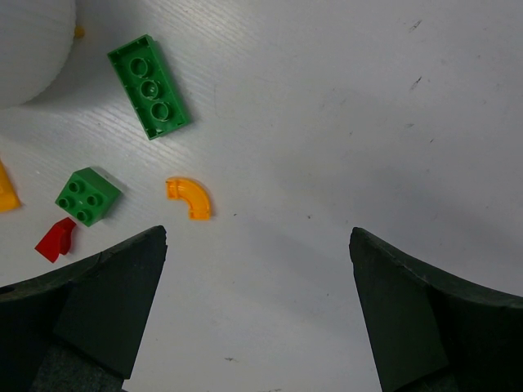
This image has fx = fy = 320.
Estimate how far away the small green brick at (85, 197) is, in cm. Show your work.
True size ≈ 3.7 cm
Edge pixels: (73, 216), (101, 176)
Apparent size = √((101 - 73)² + (216 - 176)²) = 49 px
Depth = focal length × true size / apparent size = 320 × 3.7 / 49 = 24.2 cm
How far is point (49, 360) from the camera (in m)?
0.072
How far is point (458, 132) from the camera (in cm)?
22.9
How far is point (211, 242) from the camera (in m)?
0.264
